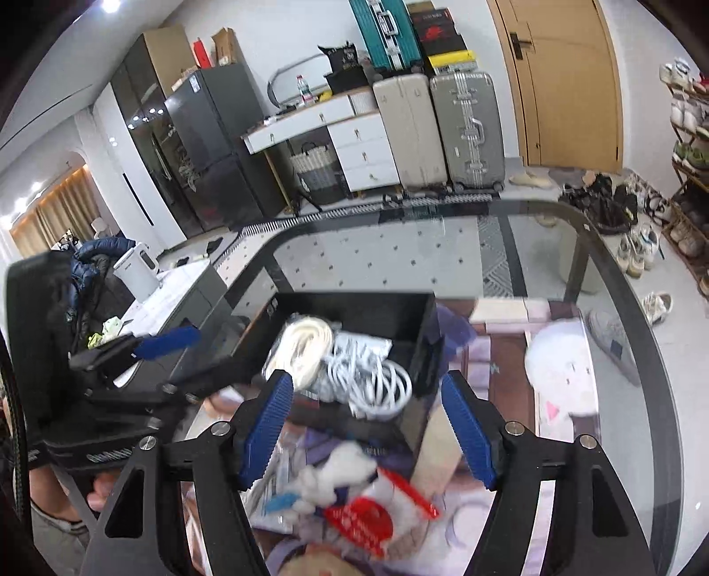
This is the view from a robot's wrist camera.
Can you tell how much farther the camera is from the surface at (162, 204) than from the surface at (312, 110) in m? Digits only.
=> 0.84
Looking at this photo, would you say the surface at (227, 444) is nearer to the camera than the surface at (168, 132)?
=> yep
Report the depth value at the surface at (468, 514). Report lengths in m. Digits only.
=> 0.15
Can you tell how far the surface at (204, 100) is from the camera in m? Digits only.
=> 1.22
